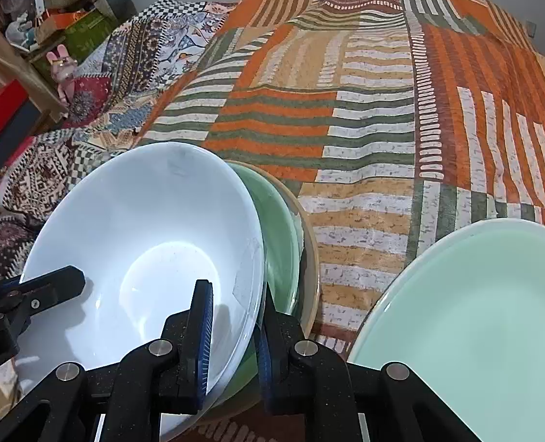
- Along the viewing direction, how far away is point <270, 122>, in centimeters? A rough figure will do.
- About 27 centimeters from the camera.
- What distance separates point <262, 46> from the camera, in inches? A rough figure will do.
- Roughly 14 inches from the viewpoint.
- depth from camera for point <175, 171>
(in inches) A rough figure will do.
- About 6 inches from the camera.
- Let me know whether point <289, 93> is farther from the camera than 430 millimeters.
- no
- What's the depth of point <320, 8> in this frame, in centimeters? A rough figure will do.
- Close to 43 centimeters.
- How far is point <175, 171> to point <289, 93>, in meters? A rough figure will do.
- I get 0.19 meters.
